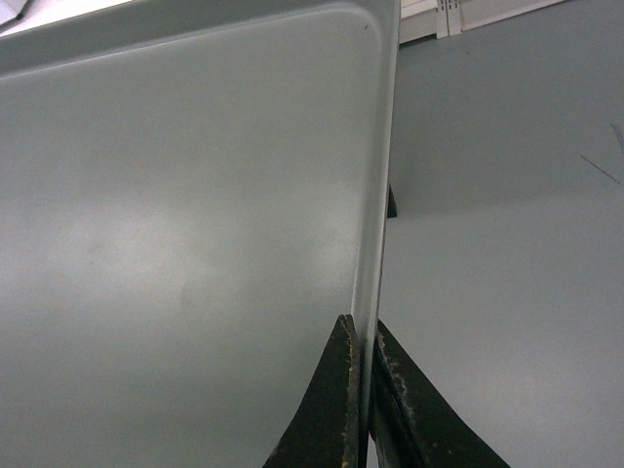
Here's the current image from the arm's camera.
Range to the tray near [176, 245] in centimeters? Answer: 13.2
please estimate depth for the point at [123, 439]
Measure in centimeters. Answer: 11.6
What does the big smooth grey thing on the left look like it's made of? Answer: Plastic or painted metal
Give me the depth of the point at [103, 410]. Measure in centimeters. Answer: 12.1
Give me the range from the camera to the point at [47, 286]. Measure in centimeters. Answer: 14.3
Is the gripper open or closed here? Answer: Nearly closed, with its fingertips at the grey rim
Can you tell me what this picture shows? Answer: Two dark, pointed gripper fingers are at the rim of a large, smooth grey tray-like object, with a plain grey surface to the right.
